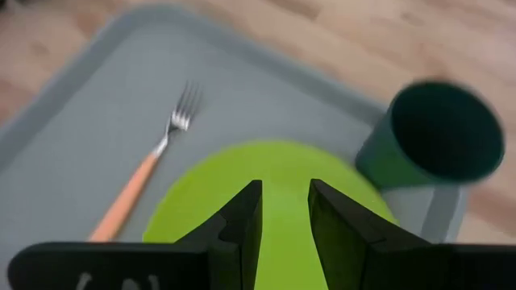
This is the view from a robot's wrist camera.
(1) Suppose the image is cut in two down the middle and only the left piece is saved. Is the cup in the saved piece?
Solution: No.
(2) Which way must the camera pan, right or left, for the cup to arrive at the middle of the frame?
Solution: Right.
